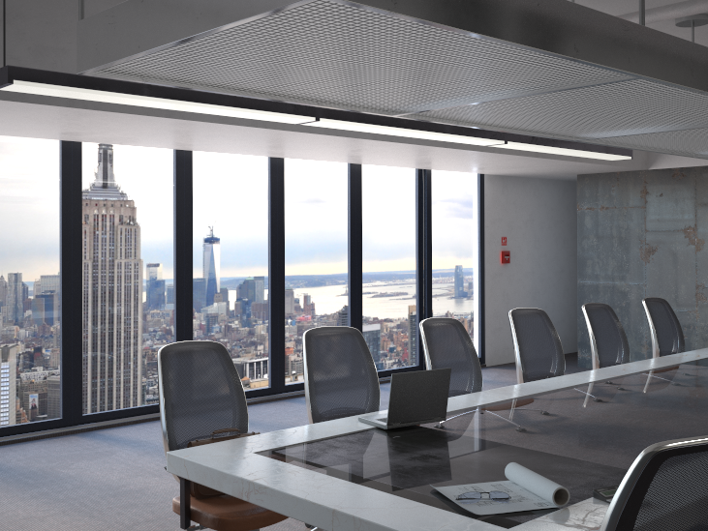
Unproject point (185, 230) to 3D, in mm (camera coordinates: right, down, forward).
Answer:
(-1641, -340, 8333)

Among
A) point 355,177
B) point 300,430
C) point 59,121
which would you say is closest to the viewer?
point 300,430

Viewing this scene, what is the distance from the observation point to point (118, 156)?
25.7ft

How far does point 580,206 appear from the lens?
11.3 meters

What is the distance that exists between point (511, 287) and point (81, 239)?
6253mm

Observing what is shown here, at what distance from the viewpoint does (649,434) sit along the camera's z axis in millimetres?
4118

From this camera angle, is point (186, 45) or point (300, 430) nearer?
point (186, 45)

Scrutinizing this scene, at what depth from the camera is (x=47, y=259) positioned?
292 inches

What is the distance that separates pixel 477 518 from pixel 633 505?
74 cm

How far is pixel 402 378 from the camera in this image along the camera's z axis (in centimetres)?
419

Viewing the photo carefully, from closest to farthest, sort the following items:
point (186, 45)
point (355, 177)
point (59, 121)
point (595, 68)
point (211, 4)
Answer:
point (211, 4) < point (186, 45) < point (595, 68) < point (59, 121) < point (355, 177)

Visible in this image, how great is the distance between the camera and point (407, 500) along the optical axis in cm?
307

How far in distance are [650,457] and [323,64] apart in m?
1.73

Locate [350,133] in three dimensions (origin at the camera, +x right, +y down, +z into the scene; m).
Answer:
(-0.03, -1.10, 7.17)

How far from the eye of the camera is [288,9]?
2.27 metres

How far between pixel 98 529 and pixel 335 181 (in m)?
5.43

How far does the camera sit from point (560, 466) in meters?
3.54

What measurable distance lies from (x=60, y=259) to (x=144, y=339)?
112 centimetres

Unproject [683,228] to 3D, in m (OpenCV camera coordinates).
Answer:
(3.93, -0.44, 10.31)

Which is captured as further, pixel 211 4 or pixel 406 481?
pixel 406 481

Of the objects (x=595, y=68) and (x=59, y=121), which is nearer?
(x=595, y=68)

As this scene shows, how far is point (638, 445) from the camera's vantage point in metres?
3.91

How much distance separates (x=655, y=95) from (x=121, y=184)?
5354 mm
